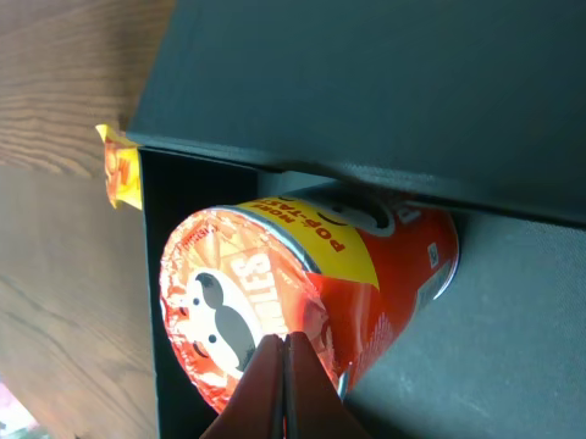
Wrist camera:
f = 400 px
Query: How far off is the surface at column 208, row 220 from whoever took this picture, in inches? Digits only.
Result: 4.3
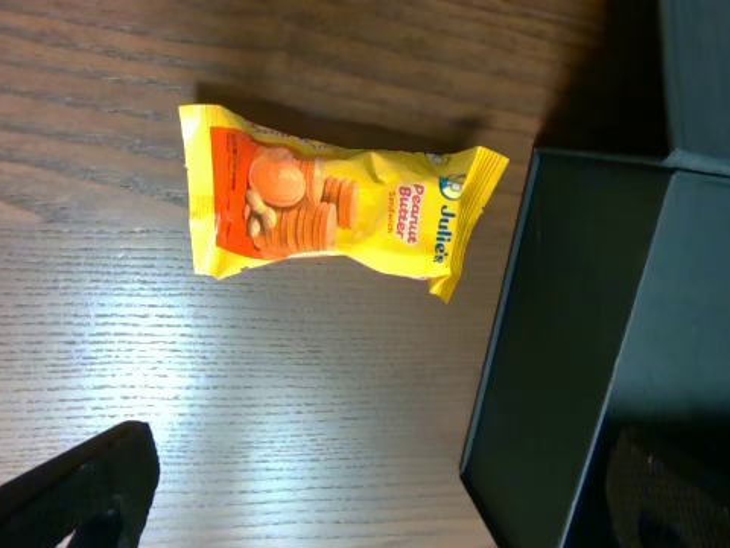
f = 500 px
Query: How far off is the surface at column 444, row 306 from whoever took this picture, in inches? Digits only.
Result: 9.6
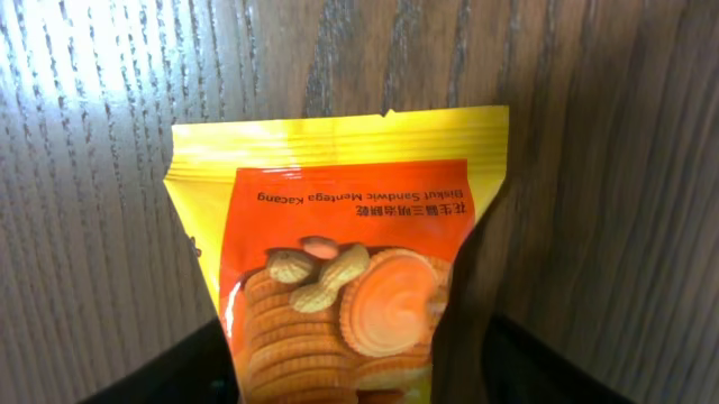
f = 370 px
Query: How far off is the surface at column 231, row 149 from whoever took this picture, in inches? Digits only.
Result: 2.8
